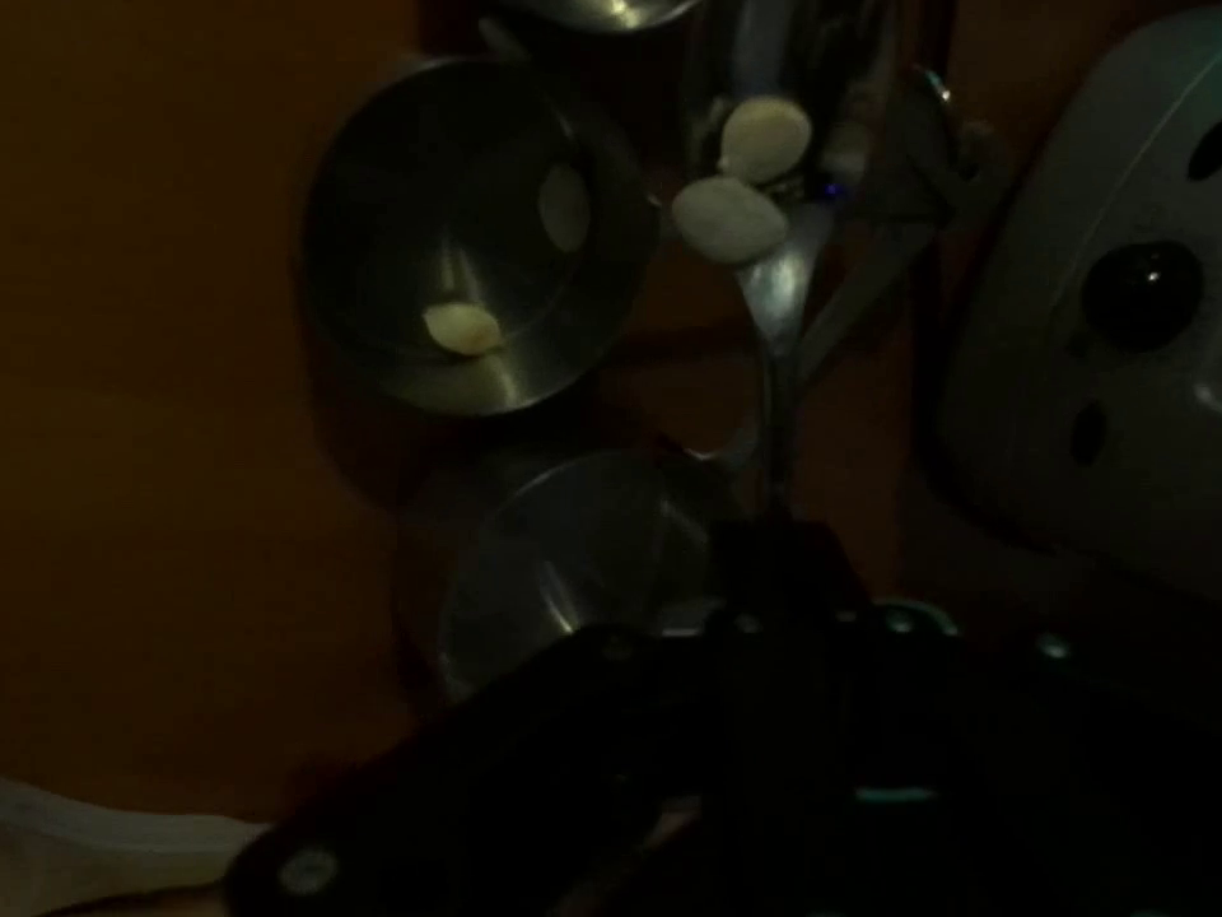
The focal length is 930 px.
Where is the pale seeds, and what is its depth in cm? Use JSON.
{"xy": [731, 220], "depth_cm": 13.8}
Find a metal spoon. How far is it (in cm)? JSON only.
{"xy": [779, 291], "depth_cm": 14.4}
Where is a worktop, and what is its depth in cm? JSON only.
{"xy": [105, 381], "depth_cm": 20.5}
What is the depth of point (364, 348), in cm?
19.6
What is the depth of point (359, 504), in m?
0.241
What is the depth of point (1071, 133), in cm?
24.2
